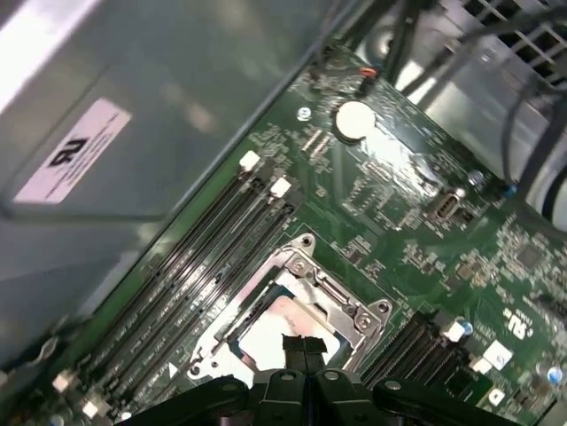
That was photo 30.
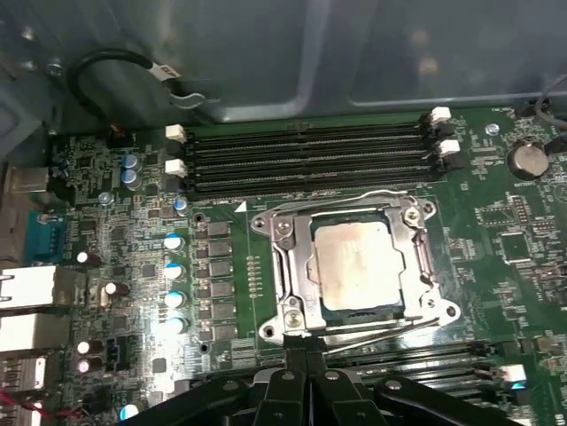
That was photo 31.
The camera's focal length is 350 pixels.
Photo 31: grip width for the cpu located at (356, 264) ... 0.045 metres.
